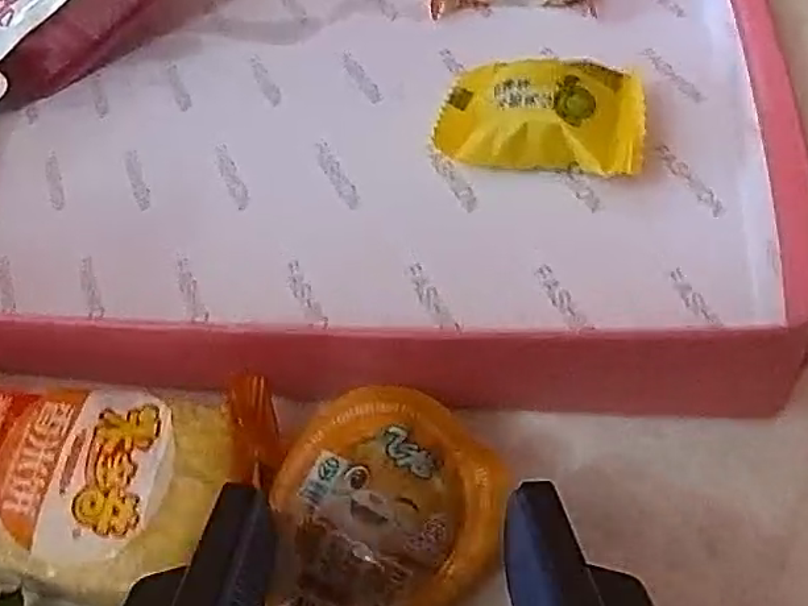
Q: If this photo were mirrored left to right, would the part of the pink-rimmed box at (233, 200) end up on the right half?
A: yes
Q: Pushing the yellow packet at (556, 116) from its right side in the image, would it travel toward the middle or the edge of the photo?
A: the middle
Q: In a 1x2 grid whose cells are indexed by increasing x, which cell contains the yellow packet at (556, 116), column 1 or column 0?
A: column 1
